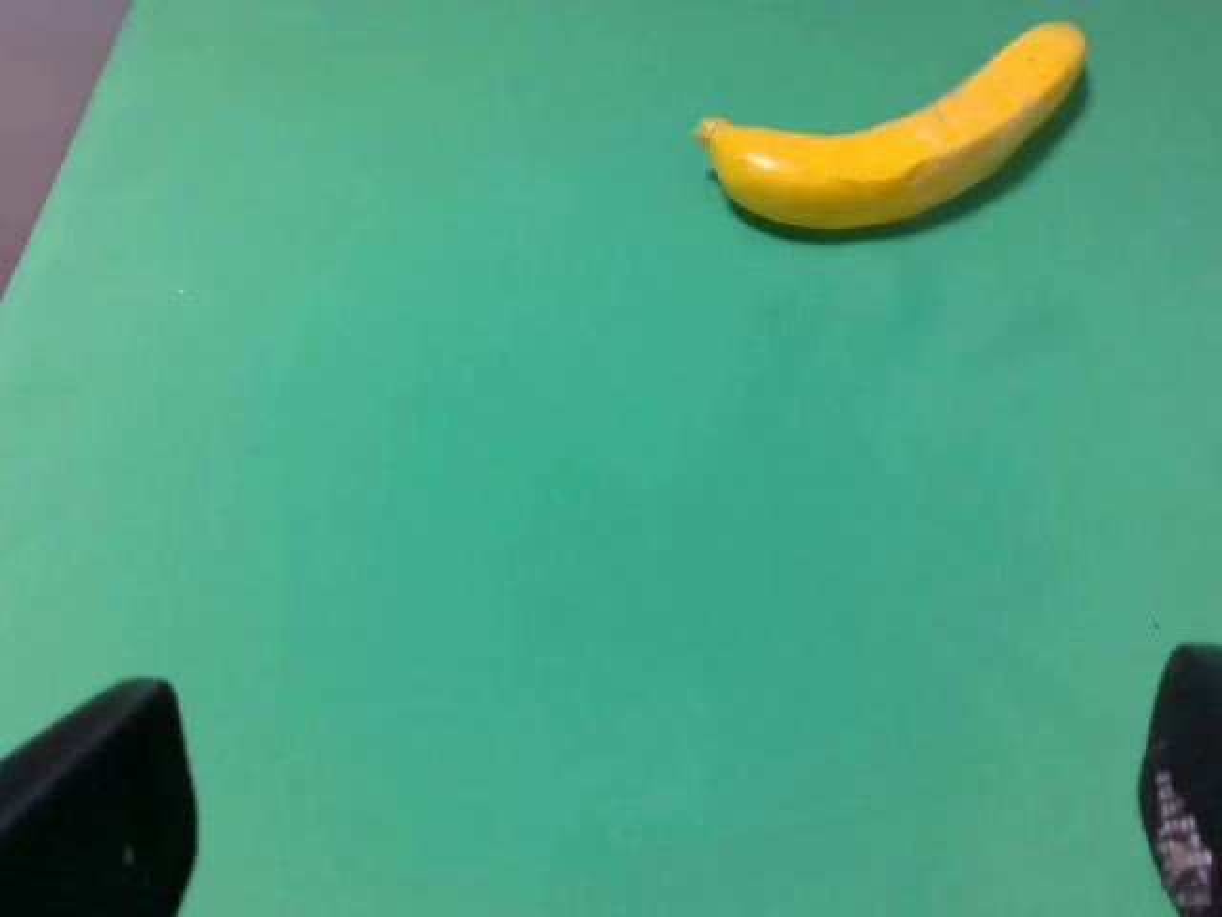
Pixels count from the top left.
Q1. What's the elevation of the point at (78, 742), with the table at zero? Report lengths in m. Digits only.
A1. 0.259

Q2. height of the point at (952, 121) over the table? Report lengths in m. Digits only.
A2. 0.031

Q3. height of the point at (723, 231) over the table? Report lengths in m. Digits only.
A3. 0.000

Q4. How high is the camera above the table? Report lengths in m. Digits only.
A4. 0.353

